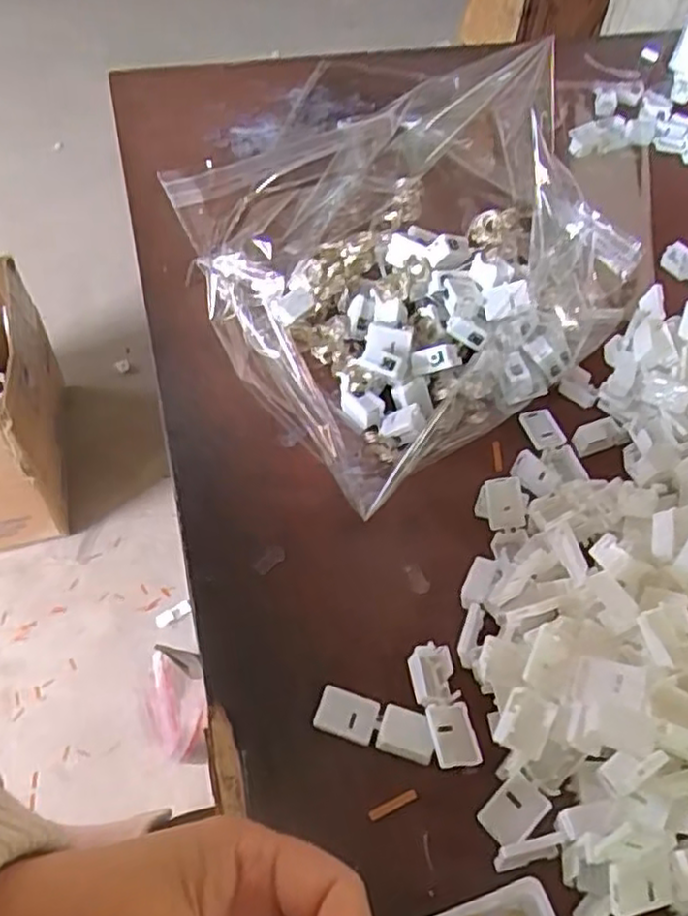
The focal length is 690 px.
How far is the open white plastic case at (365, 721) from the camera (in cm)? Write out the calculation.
Endpoints: (317, 706), (433, 744)
True span ~ 5.5 cm
Apparent span = sqrt((433 - 317)**2 + (744 - 706)**2) = 122 px
Depth = focal length * true span / apparent span = 690 * 5.5 / 122 = 31.1 cm
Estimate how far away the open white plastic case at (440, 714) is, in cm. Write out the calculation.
Endpoints: (423, 645), (461, 768)
True span ~ 5.9 cm
Apparent span = sqrt((461 - 423)**2 + (768 - 645)**2) = 129 px
Depth = focal length * true span / apparent span = 690 * 5.9 / 129 = 31.6 cm
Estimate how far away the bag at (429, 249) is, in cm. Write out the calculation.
Endpoints: (208, 318), (552, 79)
True span ~ 24.7 cm
Apparent span = sqrt((552 - 208)**2 + (318 - 79)**2) = 419 px
Depth = focal length * true span / apparent span = 690 * 24.7 / 419 = 40.7 cm
